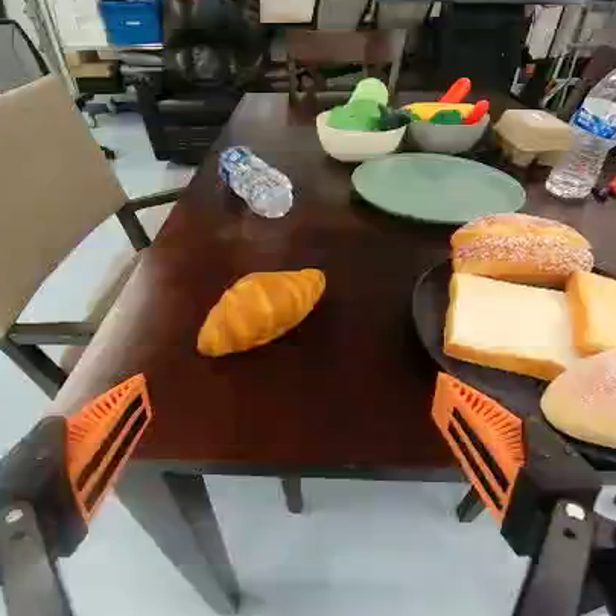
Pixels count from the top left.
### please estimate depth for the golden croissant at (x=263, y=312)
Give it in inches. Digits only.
12.2

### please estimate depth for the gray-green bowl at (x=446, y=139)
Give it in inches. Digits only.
25.8

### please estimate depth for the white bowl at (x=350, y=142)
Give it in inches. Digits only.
24.6

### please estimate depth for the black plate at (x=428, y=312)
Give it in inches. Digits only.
13.8

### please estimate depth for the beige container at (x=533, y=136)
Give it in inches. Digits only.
24.6

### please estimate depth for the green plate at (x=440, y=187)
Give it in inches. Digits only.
22.6

